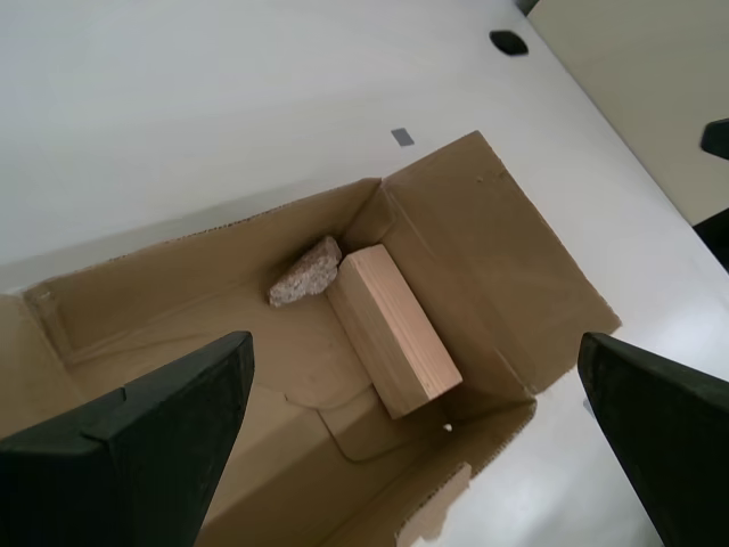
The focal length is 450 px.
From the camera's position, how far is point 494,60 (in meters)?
0.72

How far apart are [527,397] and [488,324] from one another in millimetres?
57

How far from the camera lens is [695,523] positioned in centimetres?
7.2

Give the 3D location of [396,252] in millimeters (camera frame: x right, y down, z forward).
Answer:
(20, -19, 350)

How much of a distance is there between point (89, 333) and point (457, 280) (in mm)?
243

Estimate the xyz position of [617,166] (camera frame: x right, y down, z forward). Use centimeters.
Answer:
(42.0, -18.6, 74.9)

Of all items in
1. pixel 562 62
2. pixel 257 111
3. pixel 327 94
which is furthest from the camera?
pixel 562 62

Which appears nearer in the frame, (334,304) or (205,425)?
(205,425)

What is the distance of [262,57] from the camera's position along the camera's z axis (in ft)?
1.60

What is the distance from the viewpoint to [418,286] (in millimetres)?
347

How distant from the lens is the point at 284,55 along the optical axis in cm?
50.5

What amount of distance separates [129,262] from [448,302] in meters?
0.21

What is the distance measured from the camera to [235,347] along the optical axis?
94mm

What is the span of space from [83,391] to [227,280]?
0.12 m

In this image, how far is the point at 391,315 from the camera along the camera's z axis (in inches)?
12.94

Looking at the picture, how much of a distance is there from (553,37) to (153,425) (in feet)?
3.21

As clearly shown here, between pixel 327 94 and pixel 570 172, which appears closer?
pixel 327 94

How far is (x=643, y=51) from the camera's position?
739 millimetres

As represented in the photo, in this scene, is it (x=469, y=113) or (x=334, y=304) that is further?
(x=469, y=113)

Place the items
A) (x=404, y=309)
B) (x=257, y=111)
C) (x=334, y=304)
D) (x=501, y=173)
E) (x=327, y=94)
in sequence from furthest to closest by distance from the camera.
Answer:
(x=327, y=94) > (x=257, y=111) > (x=334, y=304) > (x=404, y=309) > (x=501, y=173)

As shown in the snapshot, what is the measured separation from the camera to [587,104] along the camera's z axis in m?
0.80

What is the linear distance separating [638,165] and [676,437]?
0.86 metres

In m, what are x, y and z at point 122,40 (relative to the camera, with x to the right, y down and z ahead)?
(-0.233, -0.222, 0.417)
